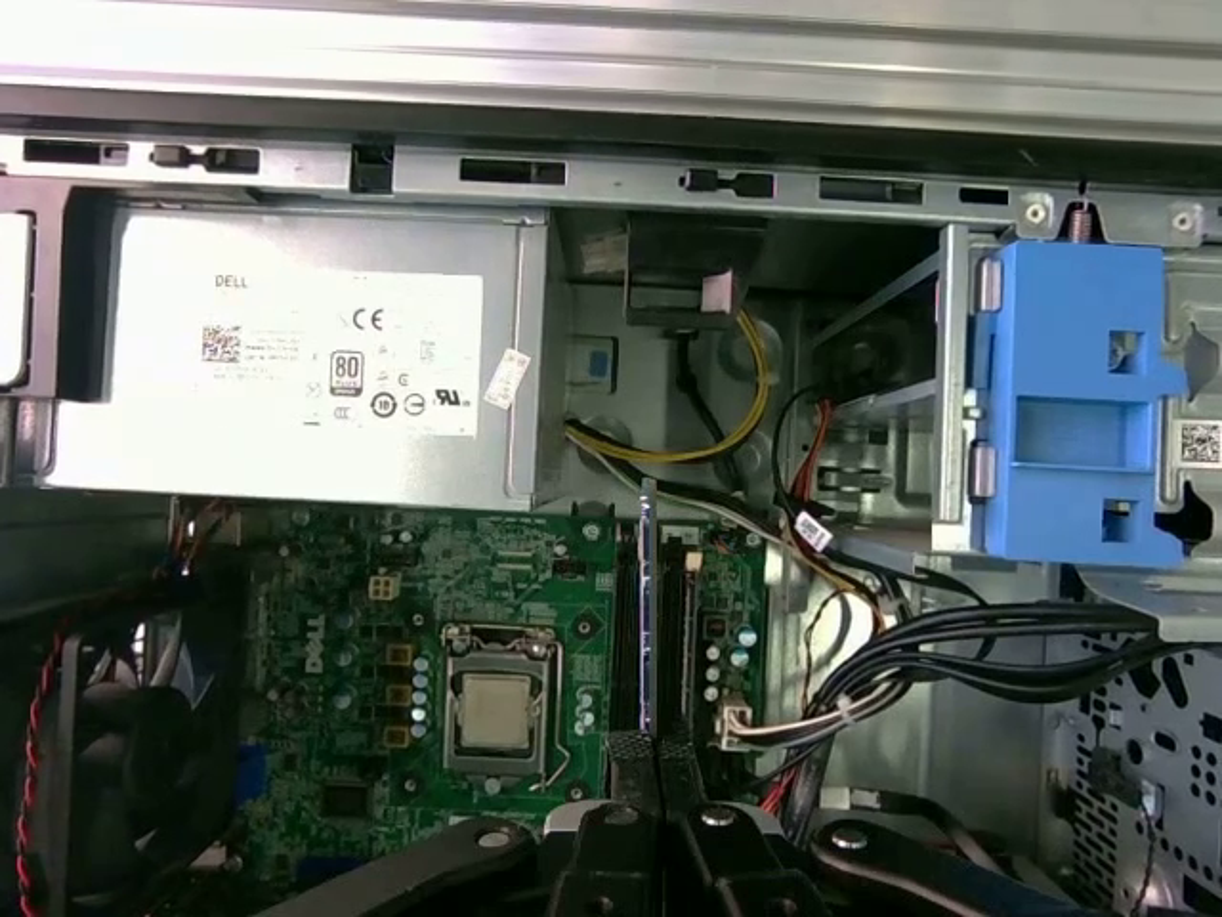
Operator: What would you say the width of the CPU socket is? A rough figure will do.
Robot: 2 inches
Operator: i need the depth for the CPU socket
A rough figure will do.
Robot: 13 inches
